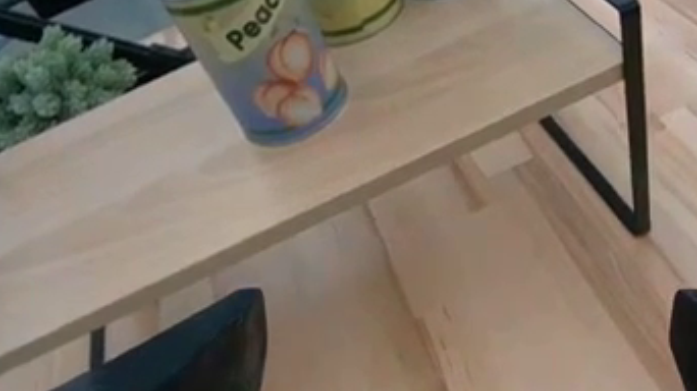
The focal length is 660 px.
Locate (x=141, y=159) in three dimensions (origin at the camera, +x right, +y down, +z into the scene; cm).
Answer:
(-12.5, -2.2, 42.0)

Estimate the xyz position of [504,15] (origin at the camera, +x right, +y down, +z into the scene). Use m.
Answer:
(0.094, -0.108, 0.390)

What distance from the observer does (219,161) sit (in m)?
0.392

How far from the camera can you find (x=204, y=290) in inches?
21.19

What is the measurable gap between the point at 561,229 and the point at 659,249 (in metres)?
0.067

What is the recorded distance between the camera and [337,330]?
46.4 centimetres

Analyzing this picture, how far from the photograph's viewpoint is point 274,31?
33.5cm

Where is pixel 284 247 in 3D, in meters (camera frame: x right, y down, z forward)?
(-0.049, 0.042, 0.538)

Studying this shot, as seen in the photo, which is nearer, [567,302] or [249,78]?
[249,78]

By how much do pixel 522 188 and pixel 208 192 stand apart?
9.31 inches

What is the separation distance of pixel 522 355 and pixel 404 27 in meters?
0.218

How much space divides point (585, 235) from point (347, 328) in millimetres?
177

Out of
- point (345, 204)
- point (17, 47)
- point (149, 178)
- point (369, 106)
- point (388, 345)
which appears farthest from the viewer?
point (17, 47)

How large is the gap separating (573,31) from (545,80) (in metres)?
0.042

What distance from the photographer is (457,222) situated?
0.491 m

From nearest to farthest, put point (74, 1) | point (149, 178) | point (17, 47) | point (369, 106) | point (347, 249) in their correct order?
point (369, 106), point (149, 178), point (347, 249), point (17, 47), point (74, 1)

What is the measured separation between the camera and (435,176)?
53.1cm

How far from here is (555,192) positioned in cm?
47.6

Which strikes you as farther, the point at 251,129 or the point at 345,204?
the point at 251,129

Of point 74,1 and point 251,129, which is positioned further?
point 74,1

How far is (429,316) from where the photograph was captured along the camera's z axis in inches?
17.46

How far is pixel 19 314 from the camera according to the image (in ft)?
1.182

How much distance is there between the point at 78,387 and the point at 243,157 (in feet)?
1.035
